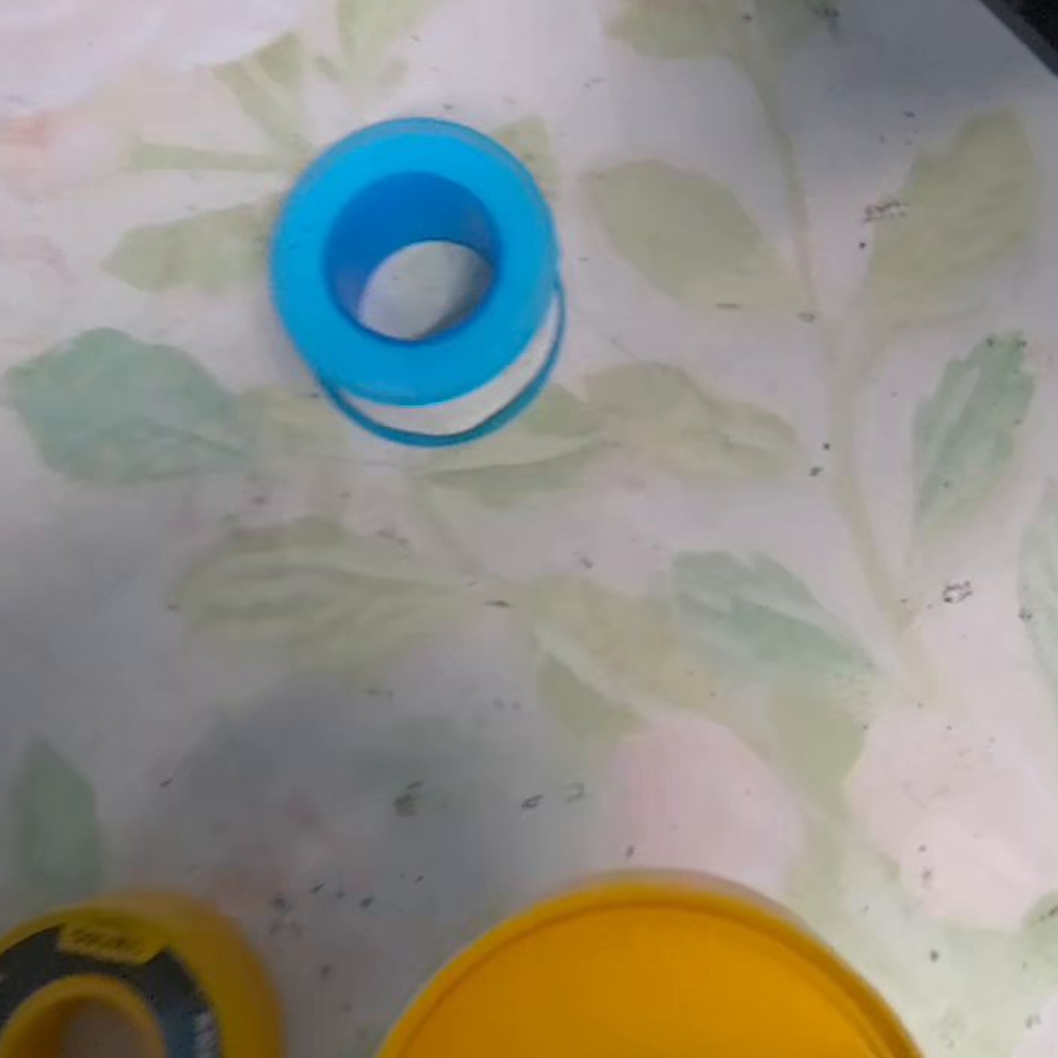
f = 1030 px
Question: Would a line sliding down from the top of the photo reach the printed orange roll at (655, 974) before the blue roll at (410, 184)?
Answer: no

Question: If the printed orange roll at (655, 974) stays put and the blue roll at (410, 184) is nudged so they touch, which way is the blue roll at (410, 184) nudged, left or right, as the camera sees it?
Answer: right

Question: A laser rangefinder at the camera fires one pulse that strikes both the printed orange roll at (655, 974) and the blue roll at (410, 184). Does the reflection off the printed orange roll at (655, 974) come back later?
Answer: no

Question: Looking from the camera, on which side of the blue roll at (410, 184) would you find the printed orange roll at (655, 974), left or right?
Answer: right

